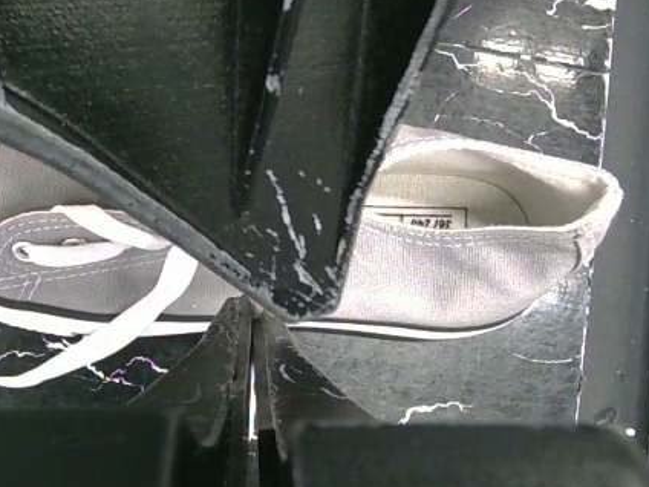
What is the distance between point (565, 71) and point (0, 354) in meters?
0.260

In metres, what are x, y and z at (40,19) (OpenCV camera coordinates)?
(-0.031, -0.025, 0.062)

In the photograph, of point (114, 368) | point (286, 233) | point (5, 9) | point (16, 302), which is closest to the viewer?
point (5, 9)

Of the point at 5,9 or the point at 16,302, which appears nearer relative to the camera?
the point at 5,9

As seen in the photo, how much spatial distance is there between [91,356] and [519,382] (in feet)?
0.547

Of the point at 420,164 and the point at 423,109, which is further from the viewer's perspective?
the point at 423,109

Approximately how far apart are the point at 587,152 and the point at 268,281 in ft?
0.666

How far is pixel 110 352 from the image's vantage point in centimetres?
21.2

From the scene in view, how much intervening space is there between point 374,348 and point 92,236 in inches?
4.57

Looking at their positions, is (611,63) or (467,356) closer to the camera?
(467,356)

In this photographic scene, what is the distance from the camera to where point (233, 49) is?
0.078 metres

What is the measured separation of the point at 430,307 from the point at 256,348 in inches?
4.15

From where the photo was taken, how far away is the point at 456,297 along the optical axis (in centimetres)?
20.5

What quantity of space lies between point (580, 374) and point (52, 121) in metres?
0.234

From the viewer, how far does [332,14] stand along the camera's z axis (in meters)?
0.081

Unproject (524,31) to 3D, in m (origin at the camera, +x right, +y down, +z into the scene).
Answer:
(0.086, -0.092, 0.265)

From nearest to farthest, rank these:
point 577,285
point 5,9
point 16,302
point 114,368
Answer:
point 5,9 < point 16,302 < point 114,368 < point 577,285

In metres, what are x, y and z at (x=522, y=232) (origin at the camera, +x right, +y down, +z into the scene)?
(0.059, -0.003, 0.186)

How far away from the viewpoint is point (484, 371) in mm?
243

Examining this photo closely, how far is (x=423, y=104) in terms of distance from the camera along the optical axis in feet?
0.837

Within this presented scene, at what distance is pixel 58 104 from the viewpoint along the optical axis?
0.224ft

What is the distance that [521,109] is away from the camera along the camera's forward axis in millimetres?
260

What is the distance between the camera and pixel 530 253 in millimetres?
193
